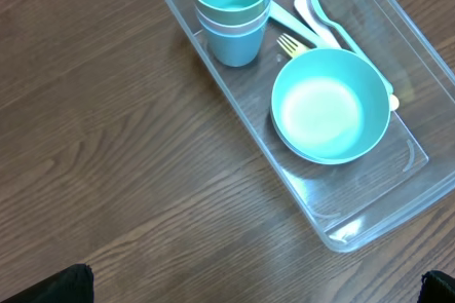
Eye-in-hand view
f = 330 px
- What move in the plane normal to the approach direction makes the tool tip face the teal utensil at (321, 14) head-on in m? Digits only. Use signs: + is right and down.
= 0.078, -0.056
- How far must the end effector move forward until its tips are level with the teal utensil at (321, 14) in m? Digits only.
= 0.376
